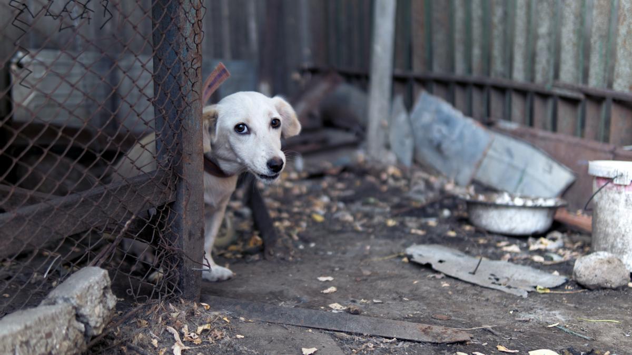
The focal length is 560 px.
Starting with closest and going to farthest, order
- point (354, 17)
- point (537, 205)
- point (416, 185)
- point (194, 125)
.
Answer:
point (194, 125) < point (537, 205) < point (416, 185) < point (354, 17)

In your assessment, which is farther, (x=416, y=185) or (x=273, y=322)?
(x=416, y=185)

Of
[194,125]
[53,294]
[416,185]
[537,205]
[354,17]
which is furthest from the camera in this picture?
[354,17]

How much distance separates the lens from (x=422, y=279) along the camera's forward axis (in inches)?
149

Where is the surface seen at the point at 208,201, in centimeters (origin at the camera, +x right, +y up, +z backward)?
(-68, -15, -357)

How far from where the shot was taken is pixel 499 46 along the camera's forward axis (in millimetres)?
6211

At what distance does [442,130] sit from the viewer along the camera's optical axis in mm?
6676

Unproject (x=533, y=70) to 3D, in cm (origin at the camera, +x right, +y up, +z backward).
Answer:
(226, 111, -586)

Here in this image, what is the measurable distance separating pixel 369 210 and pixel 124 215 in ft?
10.8

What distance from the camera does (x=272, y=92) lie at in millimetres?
8352

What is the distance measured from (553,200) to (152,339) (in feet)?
12.0

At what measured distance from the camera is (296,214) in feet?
18.0

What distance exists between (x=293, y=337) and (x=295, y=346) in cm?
10

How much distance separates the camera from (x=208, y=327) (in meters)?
2.80

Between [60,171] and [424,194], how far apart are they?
3592 mm

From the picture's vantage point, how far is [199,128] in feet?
9.58

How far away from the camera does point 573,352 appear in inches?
106

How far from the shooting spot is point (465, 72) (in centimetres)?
671

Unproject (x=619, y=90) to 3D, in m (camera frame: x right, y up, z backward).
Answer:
(2.61, 0.75, -4.85)

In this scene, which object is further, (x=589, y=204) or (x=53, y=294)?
(x=589, y=204)

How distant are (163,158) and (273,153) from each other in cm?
66

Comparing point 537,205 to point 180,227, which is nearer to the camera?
point 180,227

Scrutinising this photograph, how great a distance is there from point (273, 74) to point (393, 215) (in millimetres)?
3814
